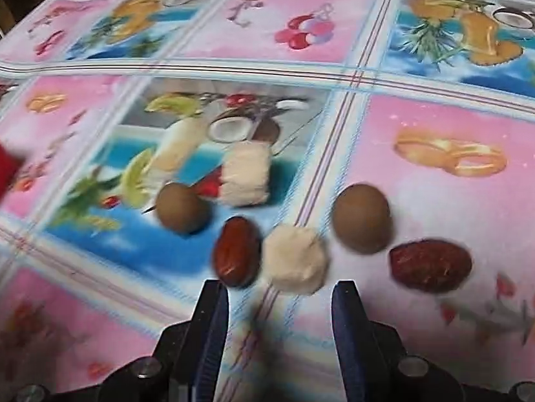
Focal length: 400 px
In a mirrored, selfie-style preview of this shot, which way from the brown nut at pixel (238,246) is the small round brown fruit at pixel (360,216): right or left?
left
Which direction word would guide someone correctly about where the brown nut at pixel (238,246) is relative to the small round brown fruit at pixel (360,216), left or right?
left
